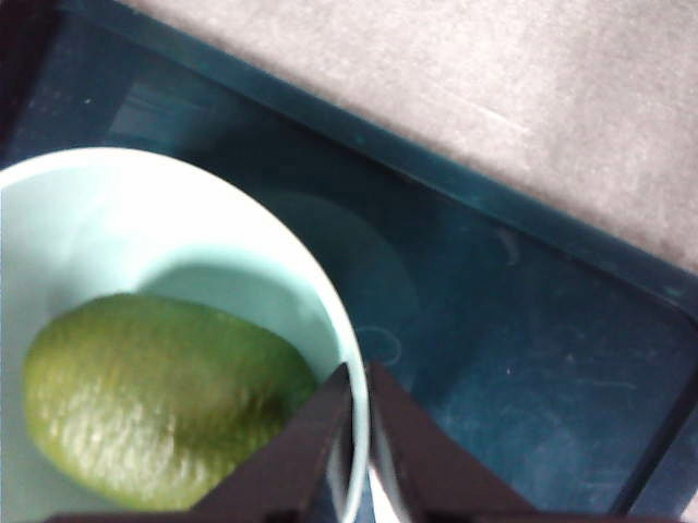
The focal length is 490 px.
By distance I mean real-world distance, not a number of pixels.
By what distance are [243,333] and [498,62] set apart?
109mm

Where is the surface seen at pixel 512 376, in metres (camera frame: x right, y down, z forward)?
(0.047, 0.036, 0.150)

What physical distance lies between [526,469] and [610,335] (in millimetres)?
48

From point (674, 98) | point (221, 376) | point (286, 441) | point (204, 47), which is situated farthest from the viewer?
point (204, 47)

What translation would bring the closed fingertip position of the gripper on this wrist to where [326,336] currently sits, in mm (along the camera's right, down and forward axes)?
(-9, -10, 5)

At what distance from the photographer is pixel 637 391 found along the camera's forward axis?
0.470 feet

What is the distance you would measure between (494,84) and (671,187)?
2.30 inches

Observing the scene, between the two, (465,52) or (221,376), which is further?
(465,52)

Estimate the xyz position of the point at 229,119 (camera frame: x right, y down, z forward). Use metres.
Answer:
(-0.043, -0.047, 0.165)

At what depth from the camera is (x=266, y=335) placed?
129mm

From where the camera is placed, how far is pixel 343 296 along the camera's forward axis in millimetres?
160

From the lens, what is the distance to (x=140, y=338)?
121 millimetres

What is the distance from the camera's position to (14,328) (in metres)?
0.137

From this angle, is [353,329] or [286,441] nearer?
[286,441]

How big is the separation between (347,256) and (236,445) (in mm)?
67

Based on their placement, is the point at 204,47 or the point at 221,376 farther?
the point at 204,47

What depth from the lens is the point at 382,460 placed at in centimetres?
9.8

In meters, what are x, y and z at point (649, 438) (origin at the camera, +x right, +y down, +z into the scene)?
(0.084, 0.052, 0.143)

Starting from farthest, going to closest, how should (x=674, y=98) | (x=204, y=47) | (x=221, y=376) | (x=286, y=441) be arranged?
(x=204, y=47), (x=674, y=98), (x=221, y=376), (x=286, y=441)

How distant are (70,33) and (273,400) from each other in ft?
0.494

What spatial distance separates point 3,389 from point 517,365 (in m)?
0.148

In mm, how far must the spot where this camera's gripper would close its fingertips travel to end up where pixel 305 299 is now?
26

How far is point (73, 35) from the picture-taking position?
17.5cm

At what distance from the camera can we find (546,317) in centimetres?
14.7

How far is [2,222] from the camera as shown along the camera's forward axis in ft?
0.395

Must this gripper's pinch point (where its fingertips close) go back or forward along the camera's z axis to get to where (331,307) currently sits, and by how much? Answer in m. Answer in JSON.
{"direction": "back", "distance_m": 0.019}

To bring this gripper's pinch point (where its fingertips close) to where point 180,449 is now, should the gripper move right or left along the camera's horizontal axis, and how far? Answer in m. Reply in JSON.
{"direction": "left", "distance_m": 0.042}
